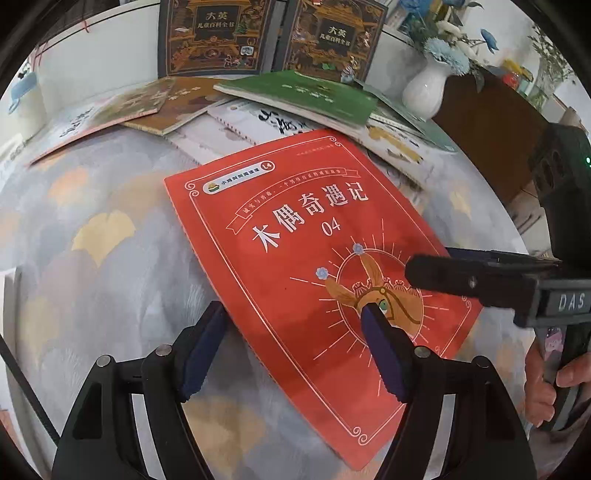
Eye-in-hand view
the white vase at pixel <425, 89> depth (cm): 35.1
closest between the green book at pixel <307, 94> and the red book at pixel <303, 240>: red book
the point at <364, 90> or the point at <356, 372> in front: point at <356, 372>
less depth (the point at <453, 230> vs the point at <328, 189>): point at <328, 189>
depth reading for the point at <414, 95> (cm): 37.5
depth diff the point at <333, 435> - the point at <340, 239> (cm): -5.8
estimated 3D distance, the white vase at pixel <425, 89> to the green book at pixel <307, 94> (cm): 34.8
